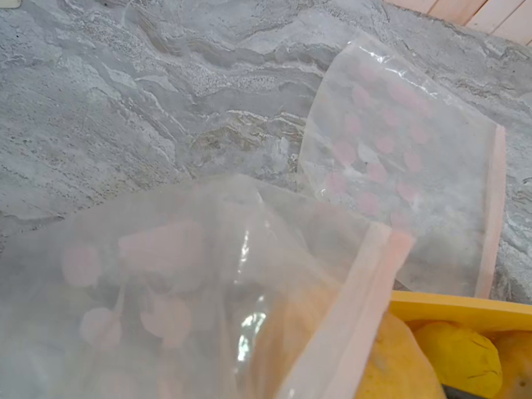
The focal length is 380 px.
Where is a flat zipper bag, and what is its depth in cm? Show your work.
Position in the image: (399, 150)
Edge pixels: (310, 108), (499, 238)
Span in pixels = sqrt((499 - 310)^2 + (238 - 108)^2) = 229 px
Actual span: about 24.6 cm
Distance = focal length * actual span / span in pixels = 380 * 24.6 / 229 = 40.8 cm
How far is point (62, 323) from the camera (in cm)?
25.4
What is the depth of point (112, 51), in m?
0.334
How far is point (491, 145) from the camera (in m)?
0.459
